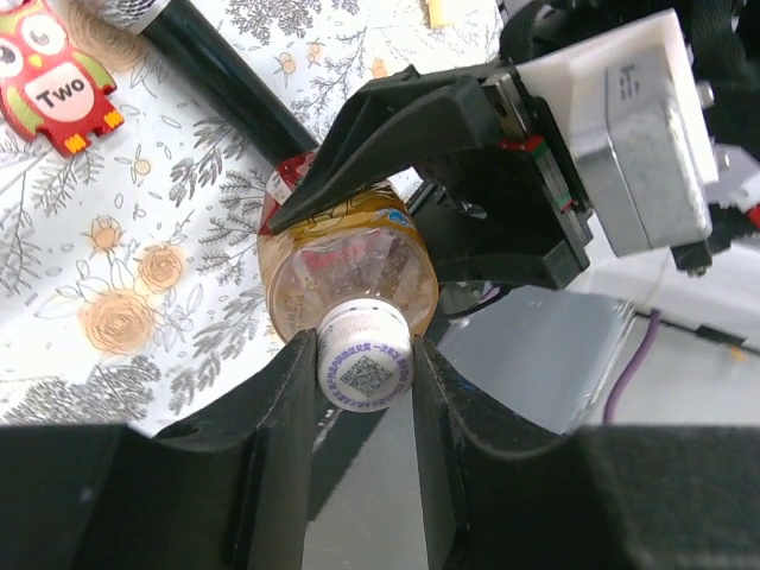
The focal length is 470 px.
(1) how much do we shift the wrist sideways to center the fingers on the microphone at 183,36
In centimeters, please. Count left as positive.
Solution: +10.5
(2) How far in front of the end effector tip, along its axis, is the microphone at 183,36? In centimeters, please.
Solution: 19.1
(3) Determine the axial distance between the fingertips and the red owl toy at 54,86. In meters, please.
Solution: 0.149
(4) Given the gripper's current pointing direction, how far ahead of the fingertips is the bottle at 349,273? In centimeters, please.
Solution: 3.0
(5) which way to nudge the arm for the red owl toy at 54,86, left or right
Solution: left
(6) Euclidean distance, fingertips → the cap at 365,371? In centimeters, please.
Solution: 1.3
